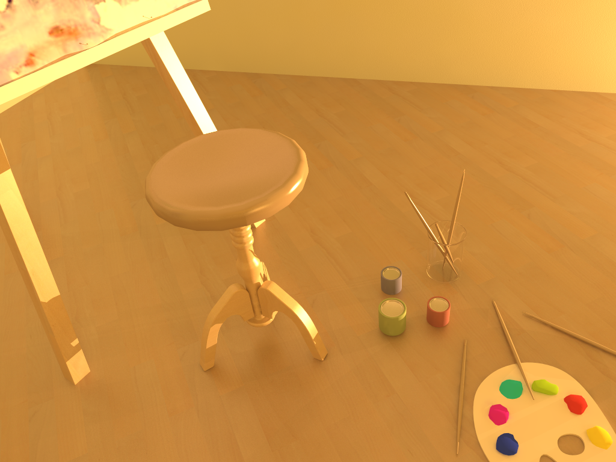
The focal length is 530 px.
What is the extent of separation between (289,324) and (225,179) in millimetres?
532

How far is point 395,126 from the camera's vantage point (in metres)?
2.30

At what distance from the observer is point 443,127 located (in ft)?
7.39

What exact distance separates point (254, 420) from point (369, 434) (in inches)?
10.8

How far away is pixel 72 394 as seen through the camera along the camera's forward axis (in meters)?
1.38

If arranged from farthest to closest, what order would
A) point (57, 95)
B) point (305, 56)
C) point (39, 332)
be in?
point (57, 95)
point (305, 56)
point (39, 332)

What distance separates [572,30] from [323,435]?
1.97 metres

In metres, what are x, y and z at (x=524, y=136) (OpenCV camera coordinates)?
(0.86, -0.38, 2.13)

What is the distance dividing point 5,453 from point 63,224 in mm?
920

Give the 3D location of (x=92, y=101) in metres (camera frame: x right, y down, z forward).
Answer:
(-1.14, -0.69, 2.84)

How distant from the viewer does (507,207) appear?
1.79 metres

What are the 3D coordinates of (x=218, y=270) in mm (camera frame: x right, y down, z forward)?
(-284, 125, 1697)

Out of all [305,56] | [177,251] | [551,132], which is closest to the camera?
[177,251]

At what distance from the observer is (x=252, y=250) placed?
127 cm

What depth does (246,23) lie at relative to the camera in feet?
9.02

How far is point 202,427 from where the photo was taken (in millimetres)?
1270

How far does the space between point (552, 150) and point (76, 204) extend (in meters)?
1.84

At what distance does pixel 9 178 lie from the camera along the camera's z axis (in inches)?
47.1

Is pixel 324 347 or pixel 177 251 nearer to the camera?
pixel 324 347

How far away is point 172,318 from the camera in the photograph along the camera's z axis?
5.10 feet

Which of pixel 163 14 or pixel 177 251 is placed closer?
pixel 163 14

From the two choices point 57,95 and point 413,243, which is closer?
point 413,243

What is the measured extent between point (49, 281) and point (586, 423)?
4.22 feet
